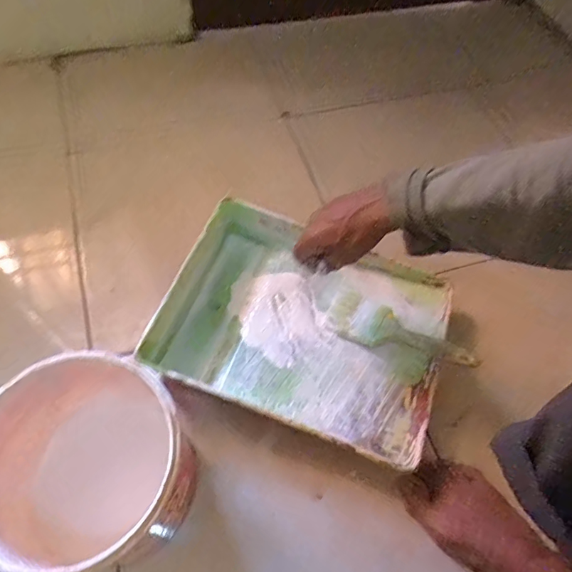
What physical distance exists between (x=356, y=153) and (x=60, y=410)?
2.007 feet

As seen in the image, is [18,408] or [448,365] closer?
[18,408]

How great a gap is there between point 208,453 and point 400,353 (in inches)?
10.76

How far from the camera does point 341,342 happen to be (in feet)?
2.044

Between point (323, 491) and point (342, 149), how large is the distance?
567 mm

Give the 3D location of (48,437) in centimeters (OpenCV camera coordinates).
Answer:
(-26.3, 16.8, 51.1)

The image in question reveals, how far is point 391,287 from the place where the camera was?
25.82 inches

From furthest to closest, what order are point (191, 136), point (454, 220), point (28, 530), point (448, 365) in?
1. point (191, 136)
2. point (448, 365)
3. point (28, 530)
4. point (454, 220)

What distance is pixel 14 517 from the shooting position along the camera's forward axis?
481 mm

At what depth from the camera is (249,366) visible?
0.606 metres

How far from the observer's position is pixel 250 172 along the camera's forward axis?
0.864 metres

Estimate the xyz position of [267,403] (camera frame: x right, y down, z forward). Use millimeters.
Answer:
(-23, 147, 577)

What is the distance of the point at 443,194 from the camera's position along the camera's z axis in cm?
38.6

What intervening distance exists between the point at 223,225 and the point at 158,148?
0.240 metres

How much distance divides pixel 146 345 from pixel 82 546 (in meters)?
0.225

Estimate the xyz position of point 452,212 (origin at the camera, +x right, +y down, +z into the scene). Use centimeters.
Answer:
(14.0, -6.2, 38.8)

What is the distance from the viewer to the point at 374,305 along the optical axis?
632 mm

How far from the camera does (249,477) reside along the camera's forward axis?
1.834ft

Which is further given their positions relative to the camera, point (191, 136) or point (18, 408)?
point (191, 136)

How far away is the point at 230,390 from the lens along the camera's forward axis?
0.583 metres

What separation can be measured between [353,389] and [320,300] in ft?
0.442

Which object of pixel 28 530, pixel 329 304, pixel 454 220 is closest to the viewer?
pixel 454 220

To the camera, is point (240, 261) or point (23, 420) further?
point (240, 261)
